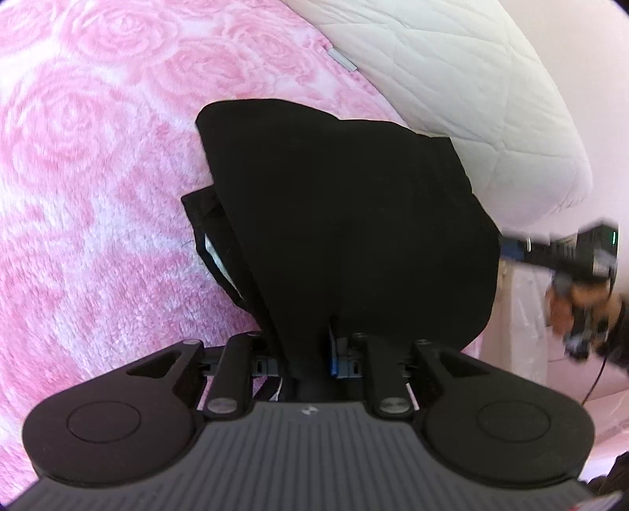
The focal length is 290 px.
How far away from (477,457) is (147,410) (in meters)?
0.073

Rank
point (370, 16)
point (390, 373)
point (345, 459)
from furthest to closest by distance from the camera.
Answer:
point (370, 16)
point (390, 373)
point (345, 459)

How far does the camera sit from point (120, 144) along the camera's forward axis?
0.140 meters

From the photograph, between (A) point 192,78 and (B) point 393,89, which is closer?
(A) point 192,78

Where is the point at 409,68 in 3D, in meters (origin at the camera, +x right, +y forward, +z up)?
(0.115, 0.290, 0.234)

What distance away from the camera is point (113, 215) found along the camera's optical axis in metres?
0.132

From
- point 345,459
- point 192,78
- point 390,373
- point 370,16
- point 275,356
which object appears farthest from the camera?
point 370,16

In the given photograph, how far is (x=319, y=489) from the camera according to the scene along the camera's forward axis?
0.040 metres

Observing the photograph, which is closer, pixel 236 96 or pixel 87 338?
pixel 87 338

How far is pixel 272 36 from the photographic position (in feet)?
0.755

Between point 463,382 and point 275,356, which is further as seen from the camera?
point 275,356

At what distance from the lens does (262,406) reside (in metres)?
0.064

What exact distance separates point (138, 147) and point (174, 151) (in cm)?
2.4

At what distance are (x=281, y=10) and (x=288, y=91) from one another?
0.468 feet

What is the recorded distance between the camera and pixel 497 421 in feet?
0.165

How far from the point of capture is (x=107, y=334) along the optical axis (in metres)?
0.117

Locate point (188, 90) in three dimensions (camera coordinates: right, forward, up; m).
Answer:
(-0.091, 0.171, 0.121)

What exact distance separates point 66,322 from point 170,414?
0.341 ft

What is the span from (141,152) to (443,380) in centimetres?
18.8

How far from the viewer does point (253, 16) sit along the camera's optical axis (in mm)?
220

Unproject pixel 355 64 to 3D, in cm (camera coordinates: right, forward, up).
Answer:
(5.1, 31.0, 24.6)

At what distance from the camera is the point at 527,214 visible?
36.9 centimetres

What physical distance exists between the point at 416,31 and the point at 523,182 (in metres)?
0.249
